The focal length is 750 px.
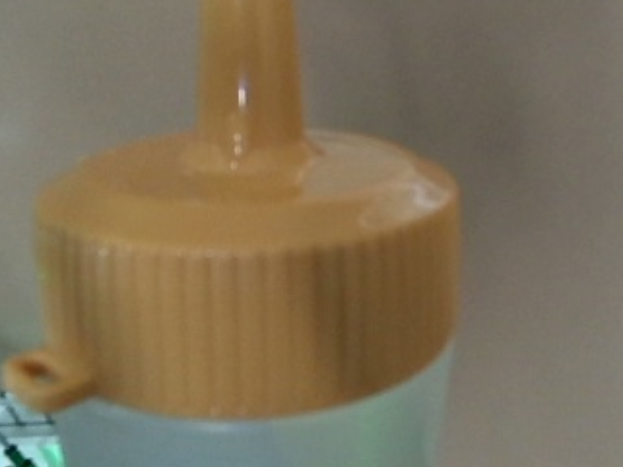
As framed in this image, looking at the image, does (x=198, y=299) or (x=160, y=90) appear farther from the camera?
(x=160, y=90)

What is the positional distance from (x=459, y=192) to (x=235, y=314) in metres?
0.26

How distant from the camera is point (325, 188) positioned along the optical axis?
0.748ft

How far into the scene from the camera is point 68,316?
8.7cm

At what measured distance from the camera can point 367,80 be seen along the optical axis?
12.51 inches

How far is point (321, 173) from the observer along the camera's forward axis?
241 mm

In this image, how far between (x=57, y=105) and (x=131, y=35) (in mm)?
72

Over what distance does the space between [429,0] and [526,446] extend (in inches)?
9.89

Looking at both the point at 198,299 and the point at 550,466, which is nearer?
the point at 198,299

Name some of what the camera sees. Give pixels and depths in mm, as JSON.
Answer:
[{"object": "sauce bottle", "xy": [245, 340], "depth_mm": 81}]

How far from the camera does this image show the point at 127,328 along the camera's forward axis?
0.08m

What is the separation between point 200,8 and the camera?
12.85 inches

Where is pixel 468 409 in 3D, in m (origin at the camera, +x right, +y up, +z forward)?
(0.085, -0.095, 0.412)

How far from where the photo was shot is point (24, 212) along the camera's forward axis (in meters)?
0.46

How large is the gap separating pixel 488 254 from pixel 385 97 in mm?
89

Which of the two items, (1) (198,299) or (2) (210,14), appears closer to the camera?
(1) (198,299)

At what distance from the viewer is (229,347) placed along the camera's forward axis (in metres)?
0.08

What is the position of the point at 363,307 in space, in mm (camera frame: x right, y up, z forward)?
(6, -8, 86)
